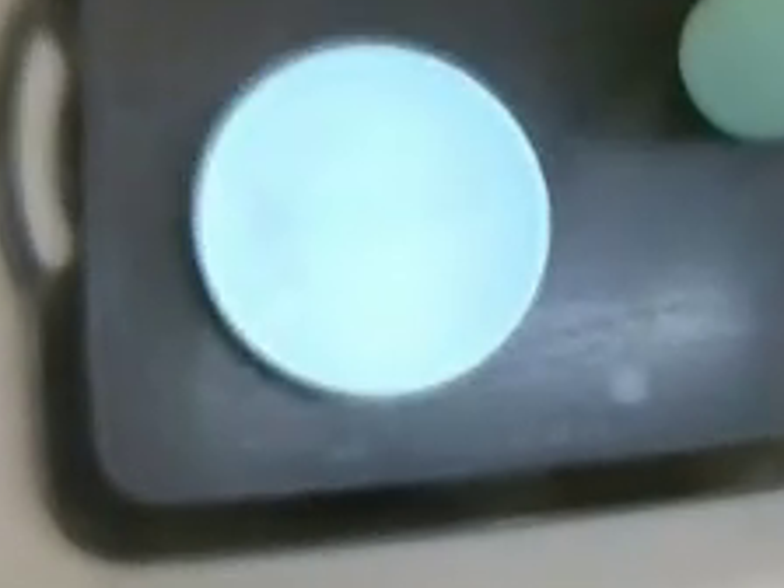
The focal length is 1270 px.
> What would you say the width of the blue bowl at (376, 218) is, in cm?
about 12 centimeters
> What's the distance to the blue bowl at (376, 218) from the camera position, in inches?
about 17 inches
